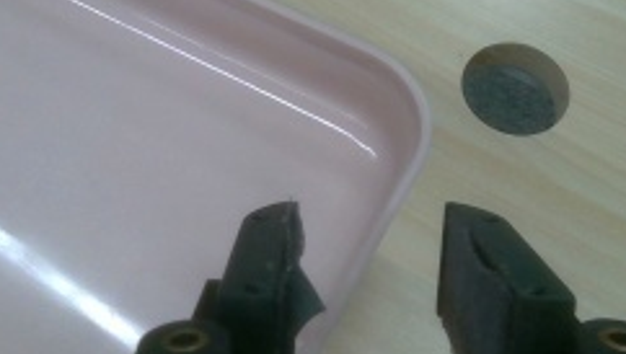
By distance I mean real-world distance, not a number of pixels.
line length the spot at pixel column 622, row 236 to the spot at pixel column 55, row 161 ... 0.24 m
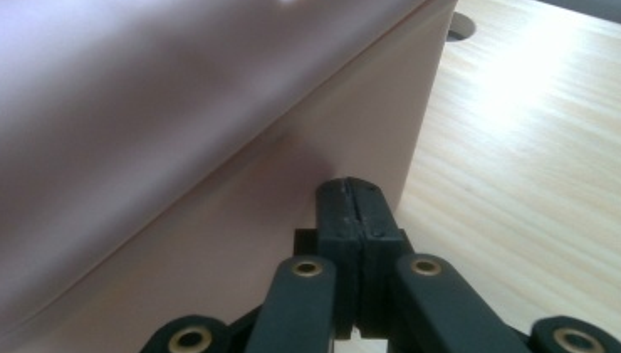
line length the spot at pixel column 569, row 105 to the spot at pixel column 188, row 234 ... 0.27 m
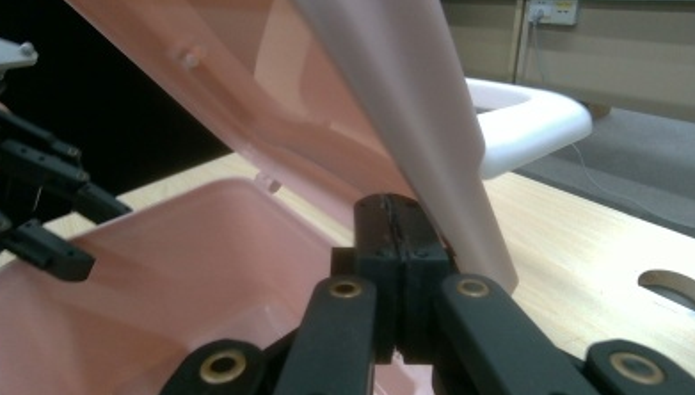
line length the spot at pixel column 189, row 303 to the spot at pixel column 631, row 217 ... 0.42 m
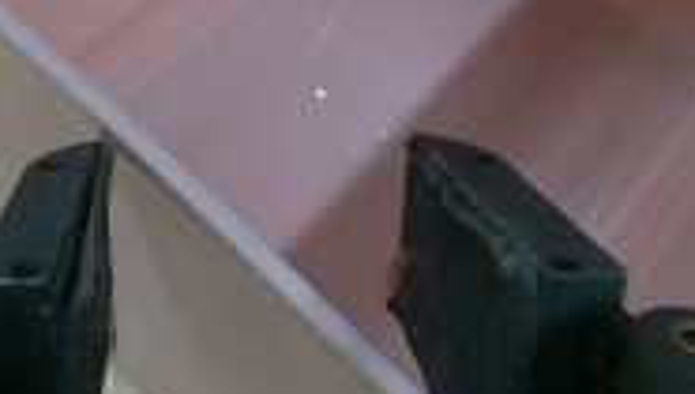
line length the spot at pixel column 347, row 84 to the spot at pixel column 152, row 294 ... 0.14 m
